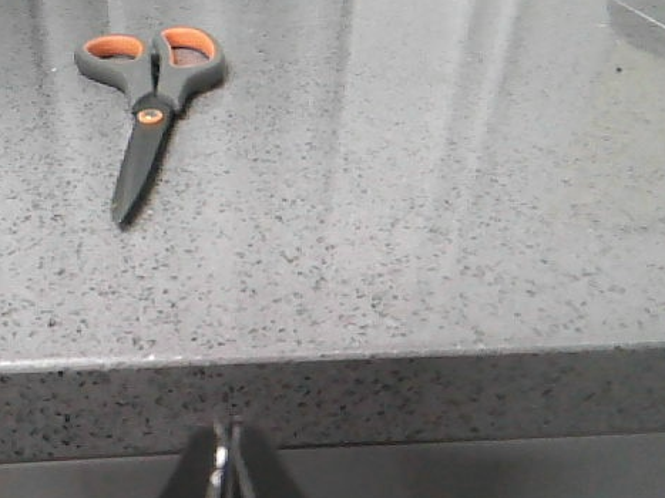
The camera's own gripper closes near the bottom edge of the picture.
Compute the distance along the gripper's forward axis from the finger tips to the scissors.
Approximately 26.3 cm.
In this picture, the scissors are left of the gripper or right?
Left.
From the wrist camera's point of view, how high or low is the scissors relative to the gripper's aim?
Up: 4.8 cm.
